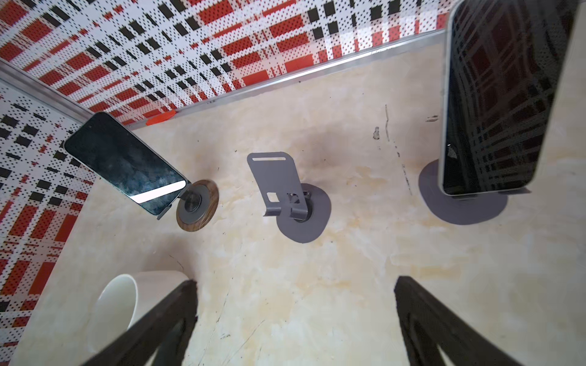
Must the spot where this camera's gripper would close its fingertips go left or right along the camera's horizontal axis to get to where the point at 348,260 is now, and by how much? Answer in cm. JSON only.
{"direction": "right", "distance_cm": 6.7}

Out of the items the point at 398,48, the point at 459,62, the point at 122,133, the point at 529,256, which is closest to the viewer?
the point at 459,62

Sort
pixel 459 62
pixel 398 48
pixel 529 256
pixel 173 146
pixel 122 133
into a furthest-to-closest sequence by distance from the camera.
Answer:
pixel 173 146 → pixel 398 48 → pixel 122 133 → pixel 529 256 → pixel 459 62

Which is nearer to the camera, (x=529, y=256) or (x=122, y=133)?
(x=529, y=256)

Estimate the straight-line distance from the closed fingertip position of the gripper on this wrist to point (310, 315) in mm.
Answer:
191

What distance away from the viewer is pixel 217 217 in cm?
36.3

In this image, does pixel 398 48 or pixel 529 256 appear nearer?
pixel 529 256

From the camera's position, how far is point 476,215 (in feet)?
0.76

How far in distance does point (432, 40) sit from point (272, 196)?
1.244ft

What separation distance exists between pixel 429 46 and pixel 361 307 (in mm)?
392

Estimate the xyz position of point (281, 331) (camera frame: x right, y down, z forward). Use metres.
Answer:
(-0.017, 0.177, 0.258)

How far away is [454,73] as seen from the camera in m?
0.15

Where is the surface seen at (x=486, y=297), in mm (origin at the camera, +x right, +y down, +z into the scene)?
(191, 109, 203)

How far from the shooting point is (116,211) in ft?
1.57

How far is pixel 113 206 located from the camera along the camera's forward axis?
0.49 m

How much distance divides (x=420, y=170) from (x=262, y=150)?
10.18 inches

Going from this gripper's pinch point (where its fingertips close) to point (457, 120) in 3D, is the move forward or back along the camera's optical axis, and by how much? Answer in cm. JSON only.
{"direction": "forward", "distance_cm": 7.4}

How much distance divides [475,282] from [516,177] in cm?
10.6

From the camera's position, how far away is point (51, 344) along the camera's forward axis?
0.39 meters

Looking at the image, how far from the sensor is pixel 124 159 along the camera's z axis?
0.30m

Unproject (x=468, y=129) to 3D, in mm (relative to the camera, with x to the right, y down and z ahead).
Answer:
(144, -40, 170)

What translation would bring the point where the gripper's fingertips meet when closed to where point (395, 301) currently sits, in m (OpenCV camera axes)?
(0.111, 0.076, 0.133)

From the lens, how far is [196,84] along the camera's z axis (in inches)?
20.96

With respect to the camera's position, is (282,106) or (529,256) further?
(282,106)

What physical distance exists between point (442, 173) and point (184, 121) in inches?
21.63

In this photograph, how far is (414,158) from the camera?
28.2cm

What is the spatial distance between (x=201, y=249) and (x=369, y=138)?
0.33 metres
